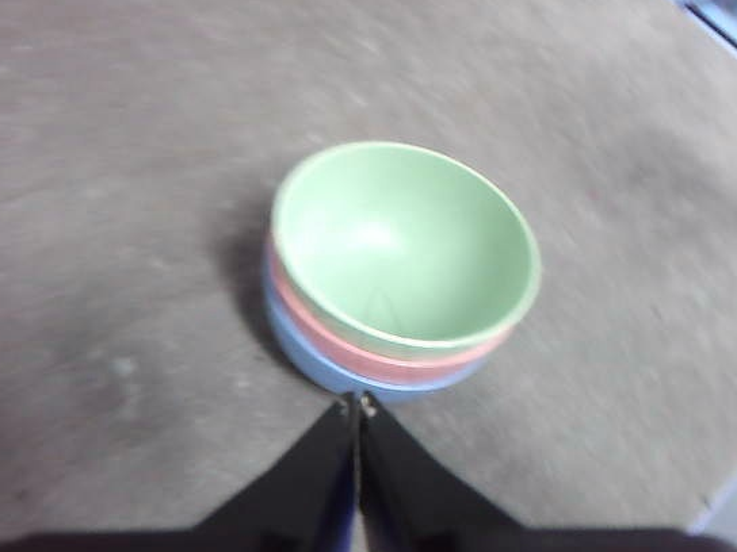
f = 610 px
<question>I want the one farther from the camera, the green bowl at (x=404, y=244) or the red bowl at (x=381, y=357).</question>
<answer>green bowl</answer>
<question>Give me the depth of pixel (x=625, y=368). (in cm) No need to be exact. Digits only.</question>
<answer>49</answer>
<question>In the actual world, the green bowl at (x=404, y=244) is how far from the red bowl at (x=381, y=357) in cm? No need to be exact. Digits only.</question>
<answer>15</answer>
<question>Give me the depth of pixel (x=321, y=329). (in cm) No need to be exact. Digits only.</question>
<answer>31</answer>
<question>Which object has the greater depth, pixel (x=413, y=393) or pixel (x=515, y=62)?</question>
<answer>pixel (x=515, y=62)</answer>
